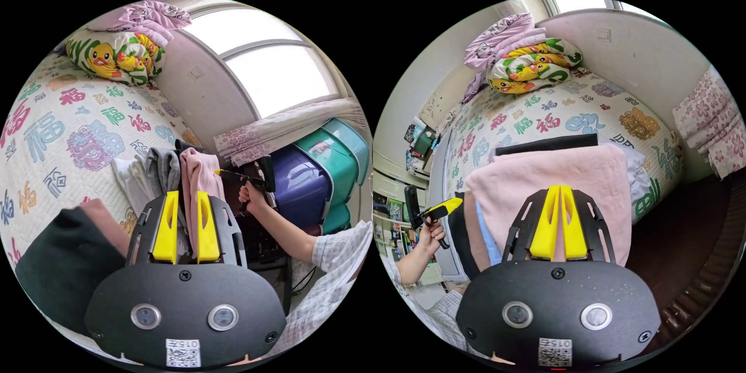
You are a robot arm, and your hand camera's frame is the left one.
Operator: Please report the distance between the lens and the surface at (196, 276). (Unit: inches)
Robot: Its depth is about 2 inches.
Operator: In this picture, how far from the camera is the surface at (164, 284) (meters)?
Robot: Somewhere near 0.04 meters.
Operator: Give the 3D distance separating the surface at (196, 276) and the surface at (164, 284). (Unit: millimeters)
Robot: It's about 16 millimeters.
